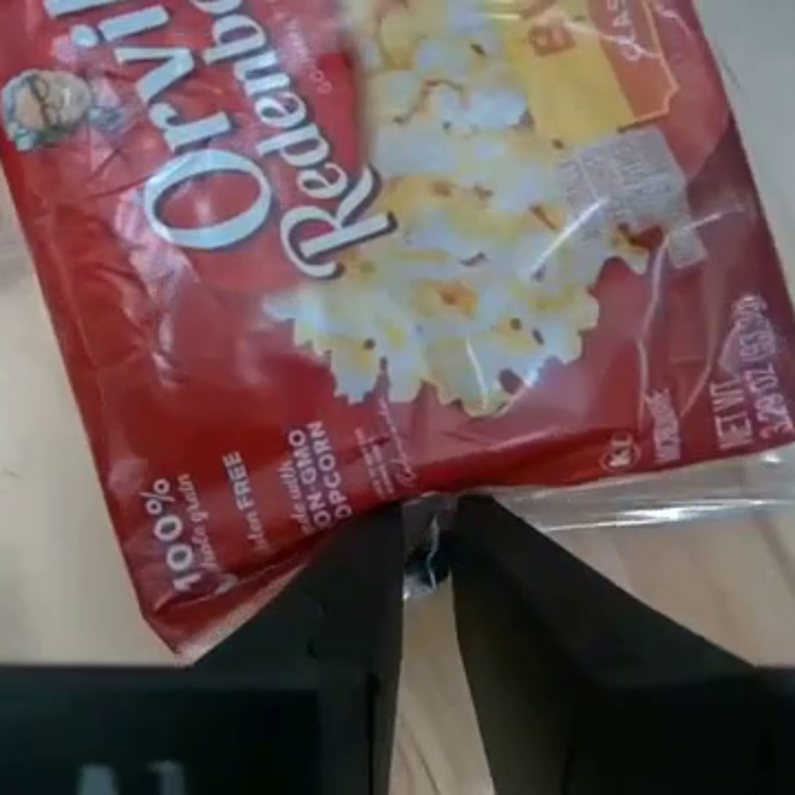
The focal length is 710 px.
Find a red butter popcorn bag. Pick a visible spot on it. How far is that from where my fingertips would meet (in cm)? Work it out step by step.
Where the fingertips would meet: at (427, 521), depth ≈ 10.9 cm
Red butter popcorn bag: at (403, 244), depth ≈ 10.1 cm
Forward = object depth − fingertip depth = 10.1 − 10.9 = -0.8 cm
Right of the fingertips ≈ -0.4 cm
Down from the fingertips ≈ -4.1 cm
Distance = √(forward² + right² + down²) = √((-0.8)² + (-0.4)² + (-4.1)²) = 4.2 cm
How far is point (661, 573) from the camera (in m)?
0.109
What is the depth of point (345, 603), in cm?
6.8
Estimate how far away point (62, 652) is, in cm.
11.0
